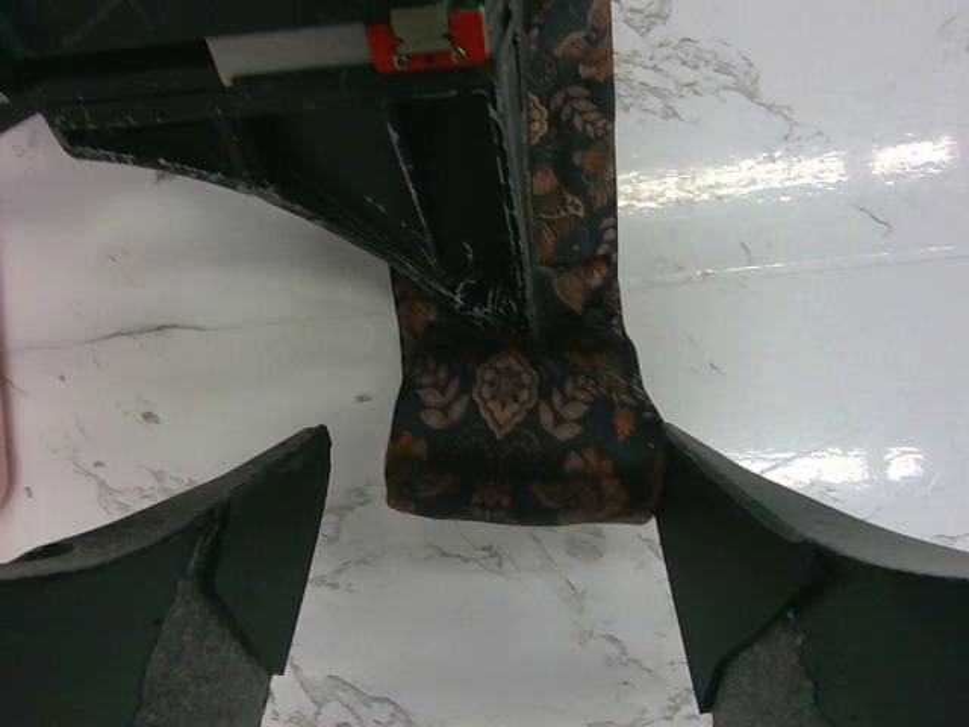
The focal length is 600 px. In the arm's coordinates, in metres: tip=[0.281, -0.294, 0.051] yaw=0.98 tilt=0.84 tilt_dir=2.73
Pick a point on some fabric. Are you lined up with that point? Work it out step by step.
Fabric: pixel (520, 430)
Going straight down, the gripper lands at: (486, 440)
Gap right in the image ≈ 0.010 m
Gap up in the image ≈ 0.004 m
Image right, in the arm's axes = (cos(yaw), sin(yaw)) = (cos(0.98), sin(0.98)) = (0.557, 0.830)
Image up, in the arm's axes = (-sin(yaw), cos(yaw)) = (-0.830, 0.557)
Move = gap right · image right + gap up · image up = 0.010 · (0.557, 0.830) + 0.004 · (-0.830, 0.557) = (0.002, 0.011) m
Target = tip + move = (0.281, -0.294) + (0.002, 0.011) = (0.283, -0.283) m
Length of the move = √(0.002² + 0.011²) = 0.011 m
Lined up (within 0.02 m)? 0.011 < 0.02, so yes
